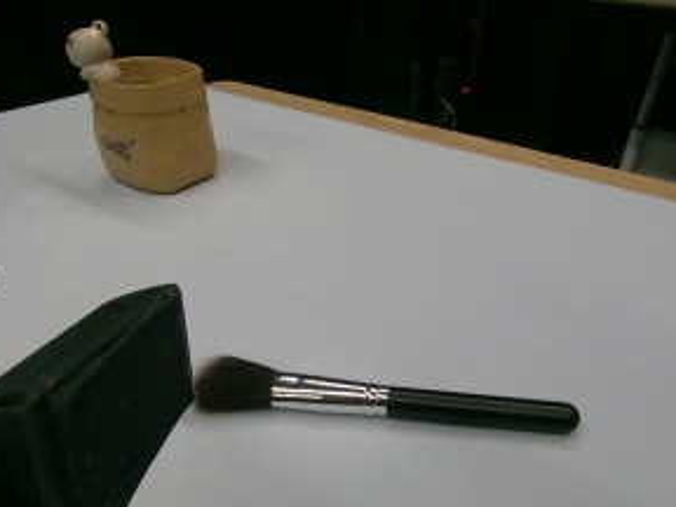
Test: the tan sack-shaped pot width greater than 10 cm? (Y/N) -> N
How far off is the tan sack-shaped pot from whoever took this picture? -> 33.9 cm
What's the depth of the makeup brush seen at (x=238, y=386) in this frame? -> 19.6 cm
